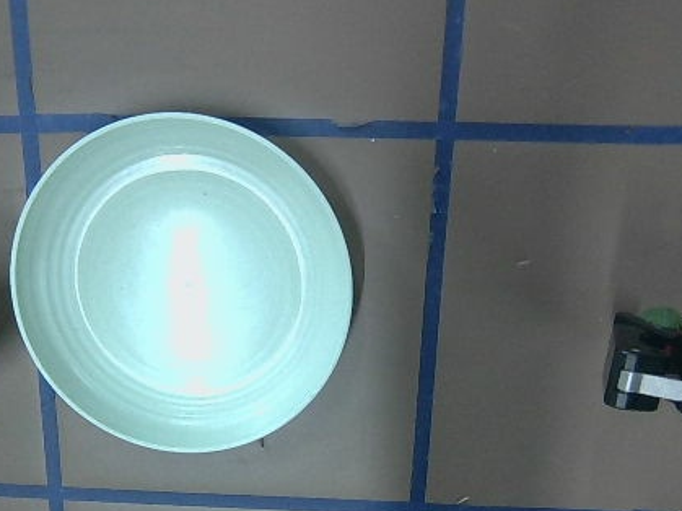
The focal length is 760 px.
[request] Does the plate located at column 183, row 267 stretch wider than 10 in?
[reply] No
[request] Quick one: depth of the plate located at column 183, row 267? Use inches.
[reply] 17.8
